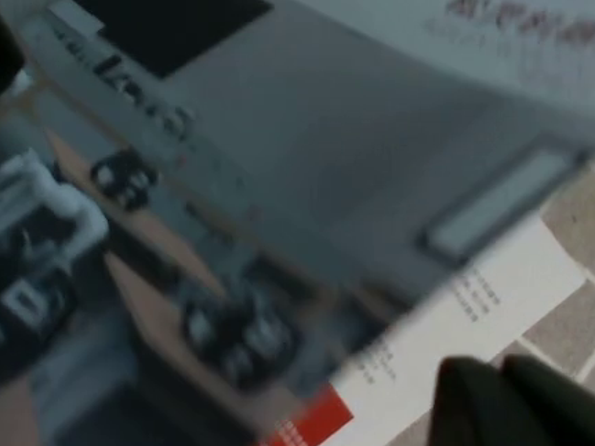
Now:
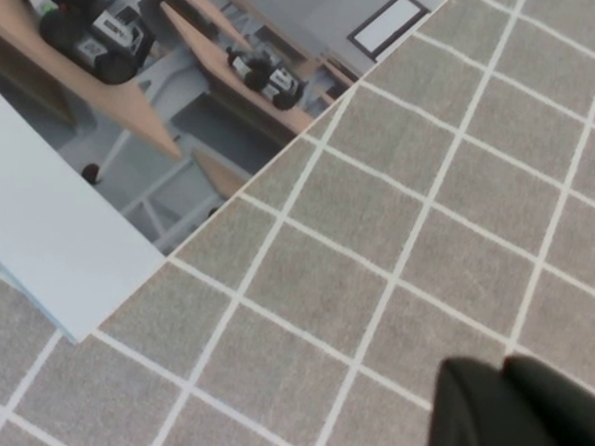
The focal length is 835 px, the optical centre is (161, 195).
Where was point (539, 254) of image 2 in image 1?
out of view
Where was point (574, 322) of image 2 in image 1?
out of view
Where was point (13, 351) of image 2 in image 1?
out of view
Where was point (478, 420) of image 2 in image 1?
on the gripper
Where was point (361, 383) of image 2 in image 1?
out of view
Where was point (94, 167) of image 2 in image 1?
out of view
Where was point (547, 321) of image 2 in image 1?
out of view
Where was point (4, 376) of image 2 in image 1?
out of view
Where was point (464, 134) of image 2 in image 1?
out of view
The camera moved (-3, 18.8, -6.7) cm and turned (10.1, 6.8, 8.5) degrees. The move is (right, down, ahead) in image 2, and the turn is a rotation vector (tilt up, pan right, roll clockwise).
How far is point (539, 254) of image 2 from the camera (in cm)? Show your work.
Match in image 1: out of view, so can't triangulate
Depth: about 32.8 cm
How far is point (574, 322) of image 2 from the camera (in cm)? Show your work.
Match in image 1: out of view, so can't triangulate
Depth: about 31.7 cm
